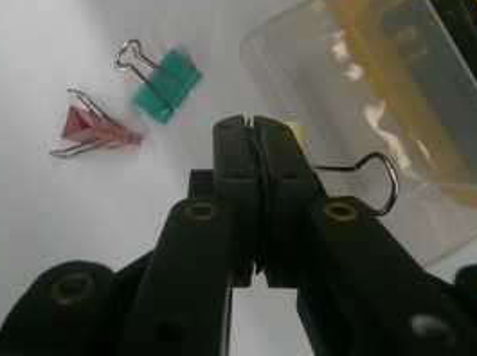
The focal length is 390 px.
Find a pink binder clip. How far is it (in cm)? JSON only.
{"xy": [94, 128], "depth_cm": 21.4}
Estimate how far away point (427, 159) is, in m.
0.25
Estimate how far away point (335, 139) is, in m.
0.26
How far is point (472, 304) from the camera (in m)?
0.06
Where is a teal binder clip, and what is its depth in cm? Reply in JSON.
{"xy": [161, 94], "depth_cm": 24.9}
